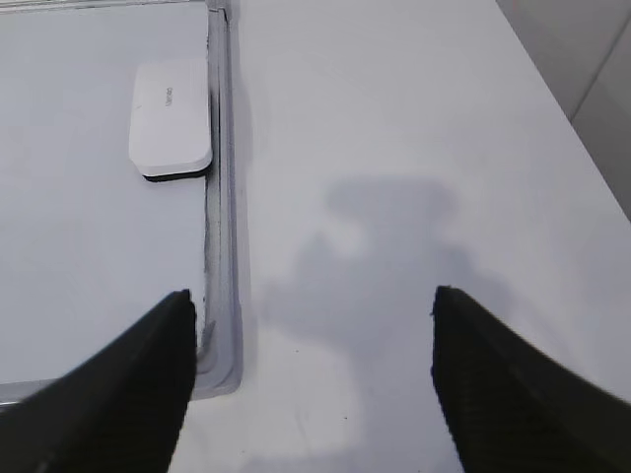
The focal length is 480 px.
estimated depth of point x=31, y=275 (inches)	13.4
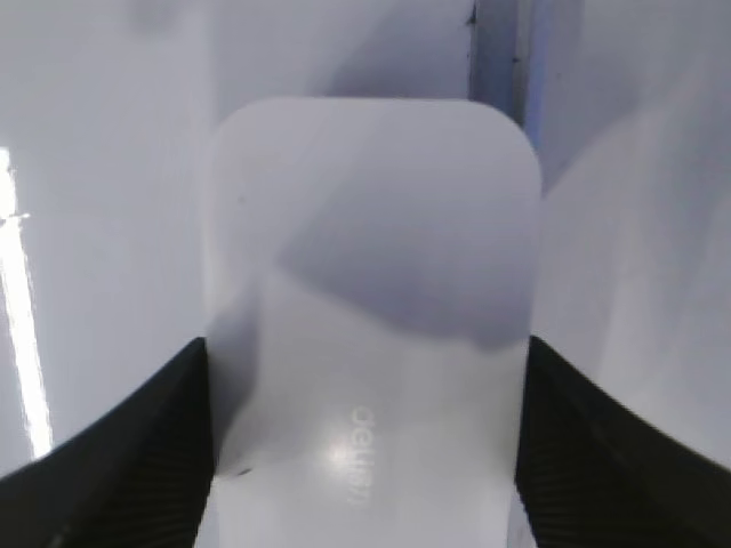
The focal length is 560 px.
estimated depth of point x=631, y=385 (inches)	6.8
